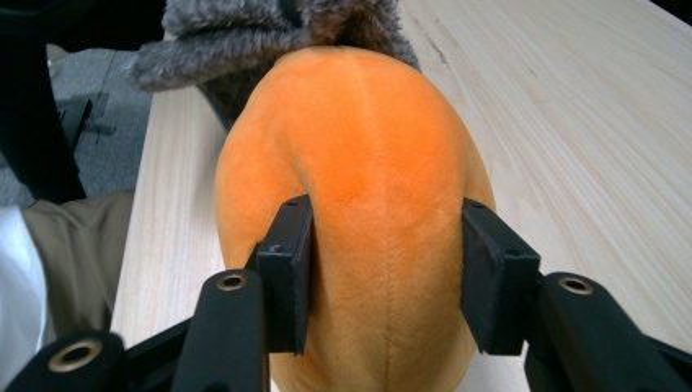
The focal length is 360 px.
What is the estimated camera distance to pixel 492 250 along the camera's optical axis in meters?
0.073

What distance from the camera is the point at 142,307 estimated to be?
0.591 feet

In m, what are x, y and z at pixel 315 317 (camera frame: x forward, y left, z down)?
(0.085, 0.007, 0.029)

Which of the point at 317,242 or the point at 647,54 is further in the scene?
the point at 647,54

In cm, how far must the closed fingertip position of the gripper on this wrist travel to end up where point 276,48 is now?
9.0

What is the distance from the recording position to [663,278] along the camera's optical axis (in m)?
0.210

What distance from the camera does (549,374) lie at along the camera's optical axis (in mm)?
64

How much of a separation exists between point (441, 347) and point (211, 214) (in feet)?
0.562

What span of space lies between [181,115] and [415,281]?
25.2cm

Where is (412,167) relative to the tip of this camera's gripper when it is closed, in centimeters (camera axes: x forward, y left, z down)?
(-2.5, -0.7, -1.4)

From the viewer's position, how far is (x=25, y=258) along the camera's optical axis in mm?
261

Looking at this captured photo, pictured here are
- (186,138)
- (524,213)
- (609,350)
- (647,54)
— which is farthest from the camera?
(647,54)

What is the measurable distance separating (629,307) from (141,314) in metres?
0.262

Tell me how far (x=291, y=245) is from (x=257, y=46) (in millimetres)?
115

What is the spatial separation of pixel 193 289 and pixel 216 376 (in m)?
0.158

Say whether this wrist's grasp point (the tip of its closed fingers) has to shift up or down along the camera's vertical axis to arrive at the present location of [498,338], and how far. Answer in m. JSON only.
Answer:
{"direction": "down", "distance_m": 0.023}

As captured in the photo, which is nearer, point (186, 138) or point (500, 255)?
point (500, 255)

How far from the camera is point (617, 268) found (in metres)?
0.211

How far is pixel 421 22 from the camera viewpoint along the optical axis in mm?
392

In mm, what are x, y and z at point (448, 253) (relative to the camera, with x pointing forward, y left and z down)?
(85, -24, 14)

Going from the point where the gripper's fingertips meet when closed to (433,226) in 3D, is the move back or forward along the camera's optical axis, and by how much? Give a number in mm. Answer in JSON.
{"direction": "back", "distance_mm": 28}

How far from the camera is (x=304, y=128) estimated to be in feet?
0.313

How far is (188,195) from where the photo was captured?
0.226 metres

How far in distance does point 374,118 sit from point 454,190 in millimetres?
28

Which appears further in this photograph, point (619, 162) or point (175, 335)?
point (619, 162)

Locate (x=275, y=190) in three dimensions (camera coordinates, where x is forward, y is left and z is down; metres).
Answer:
(0.097, 0.019, -0.002)

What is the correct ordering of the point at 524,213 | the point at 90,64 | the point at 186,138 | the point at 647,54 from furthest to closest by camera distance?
the point at 90,64
the point at 647,54
the point at 186,138
the point at 524,213
